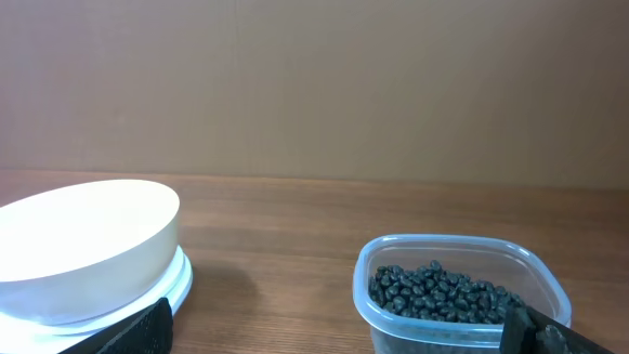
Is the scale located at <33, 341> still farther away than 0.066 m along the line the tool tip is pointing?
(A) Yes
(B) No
(A) Yes

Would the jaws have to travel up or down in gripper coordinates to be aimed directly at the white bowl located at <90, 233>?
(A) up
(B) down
(B) down

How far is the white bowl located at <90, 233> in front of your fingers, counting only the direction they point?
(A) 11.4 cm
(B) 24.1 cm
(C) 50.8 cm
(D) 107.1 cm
(B) 24.1 cm

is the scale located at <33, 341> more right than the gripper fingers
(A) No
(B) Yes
(A) No

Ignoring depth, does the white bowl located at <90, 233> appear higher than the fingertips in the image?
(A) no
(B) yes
(B) yes

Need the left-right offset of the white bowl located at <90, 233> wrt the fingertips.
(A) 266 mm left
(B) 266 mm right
(A) 266 mm left

